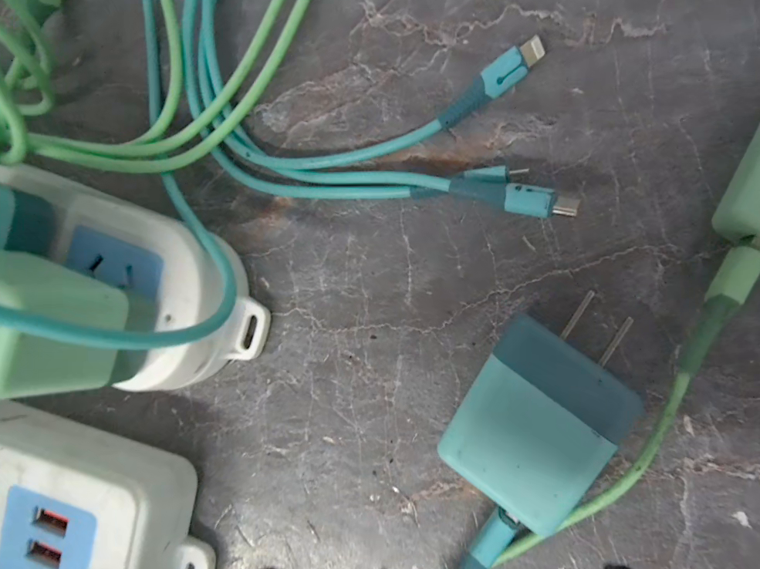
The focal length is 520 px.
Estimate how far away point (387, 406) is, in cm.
17.7
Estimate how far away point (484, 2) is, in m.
0.172
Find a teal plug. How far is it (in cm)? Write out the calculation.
Pixel: (547, 415)
Edge pixels: (486, 363), (617, 449)
Size in the image = sqrt((617 - 486)^2 + (449 - 363)^2) = 157 px
Actual size: about 4.2 cm
Depth = focal length * actual size / size in the image = 520 * 4.2 / 157 = 13.9 cm
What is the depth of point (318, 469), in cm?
18.1
